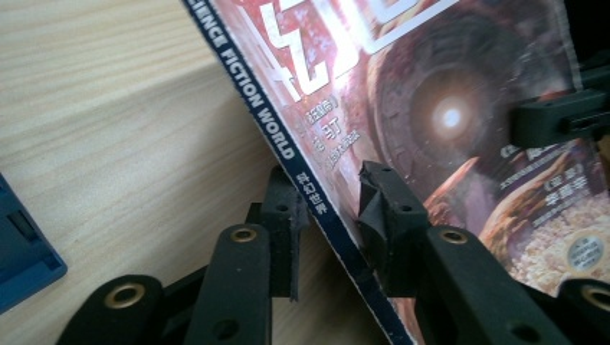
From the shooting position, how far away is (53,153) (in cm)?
13.9

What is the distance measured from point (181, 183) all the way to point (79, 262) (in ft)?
0.175

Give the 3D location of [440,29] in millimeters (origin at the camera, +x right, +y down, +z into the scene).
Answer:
(64, -67, 146)

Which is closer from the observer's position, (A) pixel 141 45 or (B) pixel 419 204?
(B) pixel 419 204

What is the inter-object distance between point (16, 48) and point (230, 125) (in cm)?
11.1

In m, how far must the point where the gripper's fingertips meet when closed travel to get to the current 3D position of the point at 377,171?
0.020

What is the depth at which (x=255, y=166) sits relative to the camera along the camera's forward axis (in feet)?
0.596

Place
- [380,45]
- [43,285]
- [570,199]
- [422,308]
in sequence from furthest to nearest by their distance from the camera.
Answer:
1. [570,199]
2. [380,45]
3. [43,285]
4. [422,308]

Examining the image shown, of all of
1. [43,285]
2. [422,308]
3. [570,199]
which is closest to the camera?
[422,308]

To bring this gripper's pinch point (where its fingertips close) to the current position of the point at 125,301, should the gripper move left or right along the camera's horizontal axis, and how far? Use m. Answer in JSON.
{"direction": "left", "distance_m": 0.044}

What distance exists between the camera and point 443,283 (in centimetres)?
6.1

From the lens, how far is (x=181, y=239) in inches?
5.68

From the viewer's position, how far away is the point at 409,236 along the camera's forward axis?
78mm

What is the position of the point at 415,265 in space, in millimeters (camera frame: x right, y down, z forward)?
(28, 24, 79)

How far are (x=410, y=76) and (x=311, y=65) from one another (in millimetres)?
51

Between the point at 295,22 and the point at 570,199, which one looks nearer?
the point at 295,22

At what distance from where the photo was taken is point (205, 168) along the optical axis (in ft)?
0.548

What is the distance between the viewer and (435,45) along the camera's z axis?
0.481ft

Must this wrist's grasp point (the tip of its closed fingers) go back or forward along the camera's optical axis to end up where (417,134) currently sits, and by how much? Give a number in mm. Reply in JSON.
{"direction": "forward", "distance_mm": 38}

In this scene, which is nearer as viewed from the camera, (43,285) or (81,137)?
(43,285)

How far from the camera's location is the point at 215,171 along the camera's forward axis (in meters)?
0.169

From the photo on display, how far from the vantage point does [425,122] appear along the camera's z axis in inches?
6.00

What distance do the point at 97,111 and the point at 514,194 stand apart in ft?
0.735

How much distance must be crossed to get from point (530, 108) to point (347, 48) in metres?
0.096

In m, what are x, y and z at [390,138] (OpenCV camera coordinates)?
(0.041, -0.016, 0.148)

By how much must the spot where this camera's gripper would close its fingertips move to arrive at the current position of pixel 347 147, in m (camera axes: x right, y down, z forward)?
(0.009, -0.019, 0.024)

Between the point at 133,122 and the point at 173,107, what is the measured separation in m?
0.024
